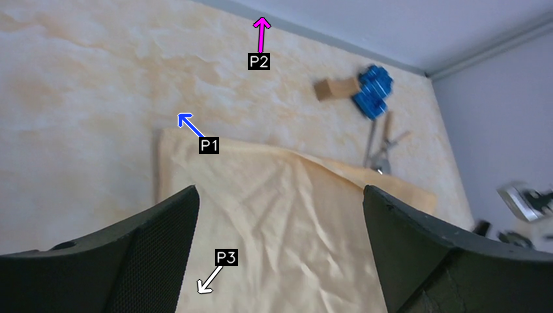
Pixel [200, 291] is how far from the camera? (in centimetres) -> 22.7
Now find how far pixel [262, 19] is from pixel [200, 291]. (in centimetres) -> 31.7
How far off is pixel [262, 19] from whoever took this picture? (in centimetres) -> 36.1
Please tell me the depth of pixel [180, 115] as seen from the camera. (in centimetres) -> 25.4
